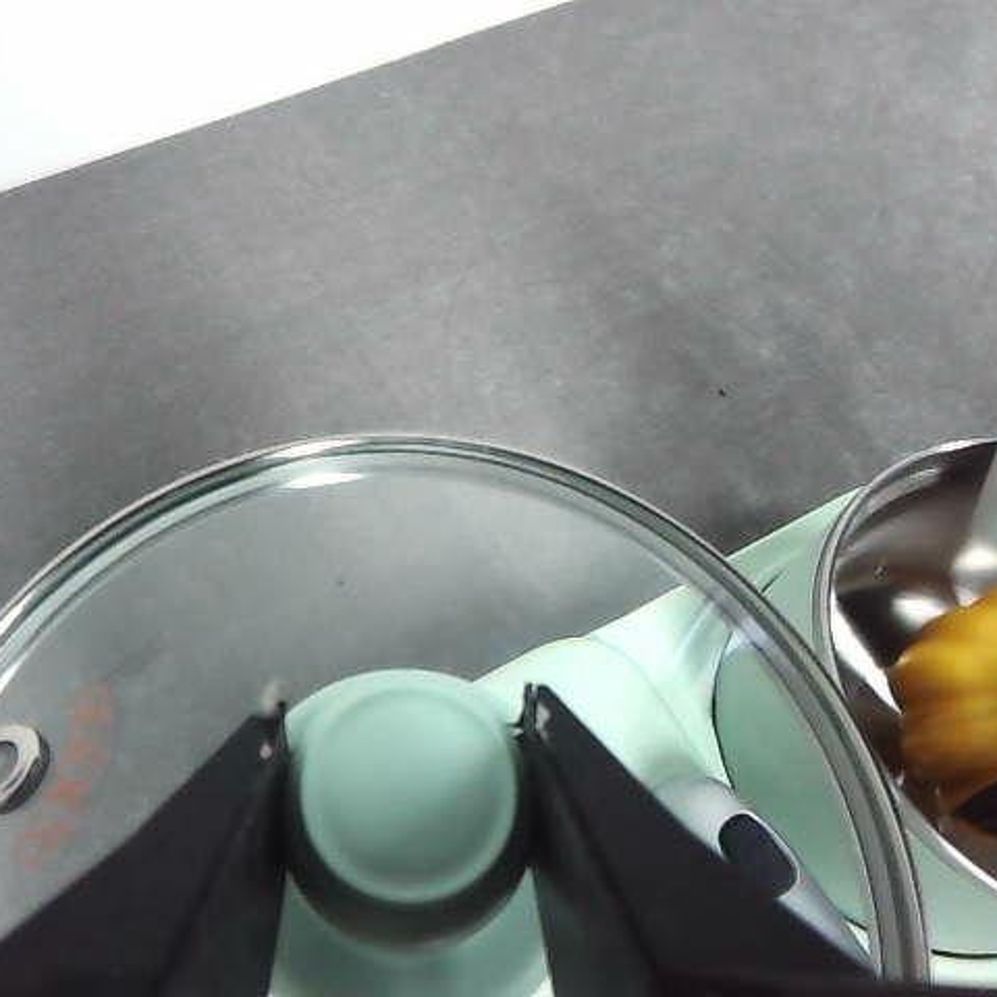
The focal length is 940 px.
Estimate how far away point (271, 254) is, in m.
0.51
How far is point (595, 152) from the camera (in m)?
0.56
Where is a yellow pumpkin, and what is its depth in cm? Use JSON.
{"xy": [975, 680], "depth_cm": 29.9}
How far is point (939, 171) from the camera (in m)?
0.57
